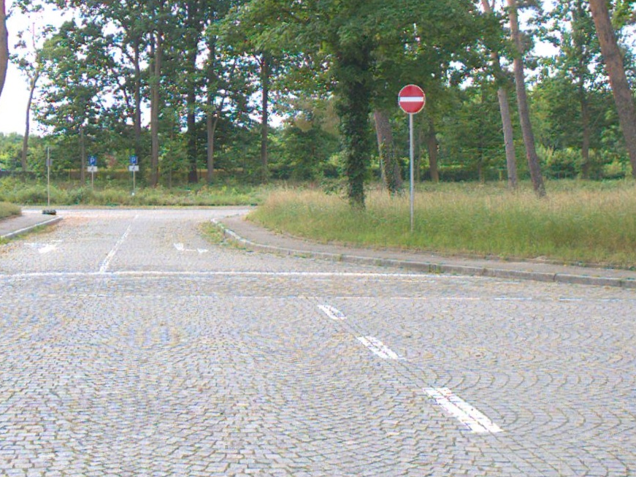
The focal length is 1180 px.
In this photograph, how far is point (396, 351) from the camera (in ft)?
34.9

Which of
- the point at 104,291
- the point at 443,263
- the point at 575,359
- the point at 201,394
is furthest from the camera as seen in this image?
the point at 443,263

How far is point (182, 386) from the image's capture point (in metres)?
8.49

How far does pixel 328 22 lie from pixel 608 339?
17627mm

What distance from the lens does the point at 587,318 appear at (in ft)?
44.2

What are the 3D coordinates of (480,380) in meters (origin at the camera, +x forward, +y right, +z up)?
(9.08, 1.22, -1.01)

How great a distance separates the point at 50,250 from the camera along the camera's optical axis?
24.7m

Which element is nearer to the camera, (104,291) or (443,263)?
(104,291)

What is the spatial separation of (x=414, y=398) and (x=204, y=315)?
16.9ft

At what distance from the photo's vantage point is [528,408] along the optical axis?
8.00m

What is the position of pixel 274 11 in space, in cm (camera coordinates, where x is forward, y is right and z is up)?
(2985, -112, 551)

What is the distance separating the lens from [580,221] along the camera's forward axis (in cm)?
2233

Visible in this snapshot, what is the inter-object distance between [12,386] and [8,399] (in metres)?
0.45

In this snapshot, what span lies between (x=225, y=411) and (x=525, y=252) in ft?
49.7

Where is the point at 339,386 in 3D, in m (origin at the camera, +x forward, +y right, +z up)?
(8.68, 0.15, -1.02)

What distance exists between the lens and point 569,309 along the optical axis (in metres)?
14.3

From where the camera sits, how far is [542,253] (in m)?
21.9

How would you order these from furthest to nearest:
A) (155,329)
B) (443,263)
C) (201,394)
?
1. (443,263)
2. (155,329)
3. (201,394)

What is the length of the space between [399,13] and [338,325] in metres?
15.4

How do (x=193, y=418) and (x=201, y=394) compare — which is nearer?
(x=193, y=418)

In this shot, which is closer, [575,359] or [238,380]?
[238,380]

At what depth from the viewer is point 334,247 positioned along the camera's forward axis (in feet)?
85.6

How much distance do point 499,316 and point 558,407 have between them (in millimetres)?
5327
